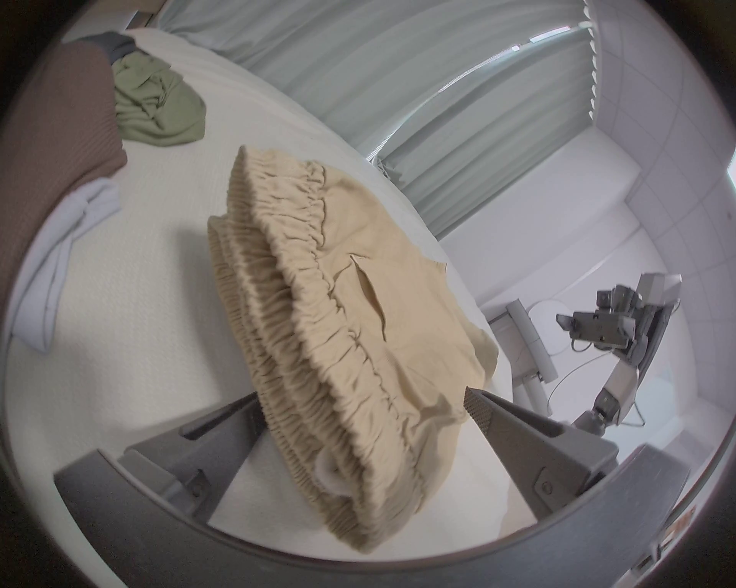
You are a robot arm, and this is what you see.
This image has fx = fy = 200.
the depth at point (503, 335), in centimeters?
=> Somewhere near 219.9 cm.
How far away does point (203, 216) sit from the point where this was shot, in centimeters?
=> I'd say 9.1 cm.
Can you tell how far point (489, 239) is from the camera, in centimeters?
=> Maybe 186.2 cm.
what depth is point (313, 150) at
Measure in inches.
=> Around 12.5 in.
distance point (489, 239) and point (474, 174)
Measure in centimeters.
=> Close to 70.3 cm.
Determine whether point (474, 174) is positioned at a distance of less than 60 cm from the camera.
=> No.
